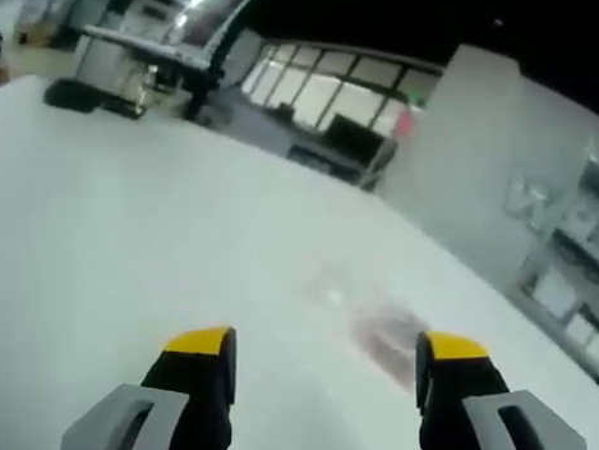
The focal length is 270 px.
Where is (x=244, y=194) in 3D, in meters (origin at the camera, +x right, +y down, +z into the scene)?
(-0.076, -0.041, 0.369)

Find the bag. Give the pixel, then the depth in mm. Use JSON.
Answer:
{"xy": [372, 326], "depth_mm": 239}

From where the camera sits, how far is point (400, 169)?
2.472 metres

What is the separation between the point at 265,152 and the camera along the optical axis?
71.4 cm

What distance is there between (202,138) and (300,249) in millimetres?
347

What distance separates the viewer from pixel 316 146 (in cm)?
228.5

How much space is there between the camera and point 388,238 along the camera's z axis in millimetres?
579

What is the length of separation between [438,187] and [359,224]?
6.625 feet

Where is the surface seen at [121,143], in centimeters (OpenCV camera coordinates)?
(-23.6, -10.1, 28.9)

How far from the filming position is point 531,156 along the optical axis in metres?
1.595

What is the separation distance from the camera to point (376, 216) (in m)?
0.735

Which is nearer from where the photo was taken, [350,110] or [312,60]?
[350,110]

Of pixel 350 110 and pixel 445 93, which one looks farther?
pixel 350 110

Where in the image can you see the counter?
(84, 237)

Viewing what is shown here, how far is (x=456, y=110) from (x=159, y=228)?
2.717m

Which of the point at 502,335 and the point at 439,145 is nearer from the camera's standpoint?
the point at 502,335

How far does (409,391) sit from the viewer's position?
17.2 cm

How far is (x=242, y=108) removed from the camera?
2403mm

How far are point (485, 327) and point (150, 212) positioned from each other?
0.522 m
